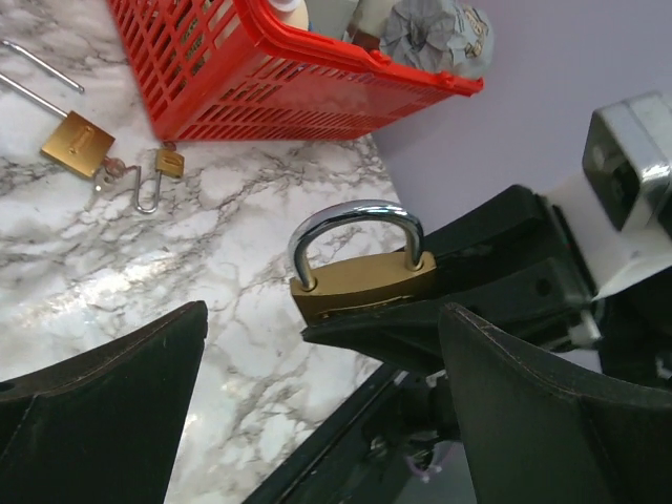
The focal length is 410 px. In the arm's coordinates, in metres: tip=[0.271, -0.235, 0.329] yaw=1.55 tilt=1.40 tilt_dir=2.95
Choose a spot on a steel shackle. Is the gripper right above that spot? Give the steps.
Steel shackle: pixel (358, 210)
Where the gripper would land: (79, 392)
Error right in the image ≈ 0.002 m
Error up in the image ≈ 0.034 m
Image right, in the arm's axes = (cos(yaw), sin(yaw)) = (cos(1.55), sin(1.55)) = (0.021, 1.000)
Image up, in the arm's axes = (-sin(yaw), cos(yaw)) = (-1.000, 0.021)
Move = error right * image right + error up * image up = 0.002 * (0.021, 1.000) + 0.034 * (-1.000, 0.021) = (-0.034, 0.003) m
Goal = tip + move = (0.271, -0.235) + (-0.034, 0.003) = (0.237, -0.232) m
Distance to move = sqrt((-0.034)^2 + 0.003^2) = 0.034 m
Lined up (within 0.02 m)? 0.034 >= 0.02, so no
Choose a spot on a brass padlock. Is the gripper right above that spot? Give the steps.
Brass padlock: pixel (364, 282)
Where the gripper would land: (79, 392)
Error right in the image ≈ 0.037 m
Error up in the image ≈ 0.024 m
Image right, in the arm's axes = (cos(yaw), sin(yaw)) = (cos(1.55), sin(1.55)) = (0.021, 1.000)
Image up, in the arm's axes = (-sin(yaw), cos(yaw)) = (-1.000, 0.021)
Move = error right * image right + error up * image up = 0.037 * (0.021, 1.000) + 0.024 * (-1.000, 0.021) = (-0.023, 0.038) m
Goal = tip + move = (0.271, -0.235) + (-0.023, 0.038) = (0.248, -0.197) m
Distance to move = sqrt((-0.023)^2 + 0.038^2) = 0.044 m
Lined up (within 0.02 m)? 0.044 >= 0.02, so no
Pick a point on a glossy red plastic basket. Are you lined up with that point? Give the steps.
Glossy red plastic basket: pixel (225, 72)
Where the gripper would land: (79, 392)
Error right in the image ≈ 0.007 m
Error up in the image ≈ 0.245 m
Image right, in the arm's axes = (cos(yaw), sin(yaw)) = (cos(1.55), sin(1.55)) = (0.021, 1.000)
Image up, in the arm's axes = (-sin(yaw), cos(yaw)) = (-1.000, 0.021)
Move = error right * image right + error up * image up = 0.007 * (0.021, 1.000) + 0.245 * (-1.000, 0.021) = (-0.245, 0.012) m
Goal = tip + move = (0.271, -0.235) + (-0.245, 0.012) = (0.026, -0.223) m
Distance to move = sqrt((-0.245)^2 + 0.012^2) = 0.245 m
Lined up (within 0.02 m)? 0.245 >= 0.02, so no
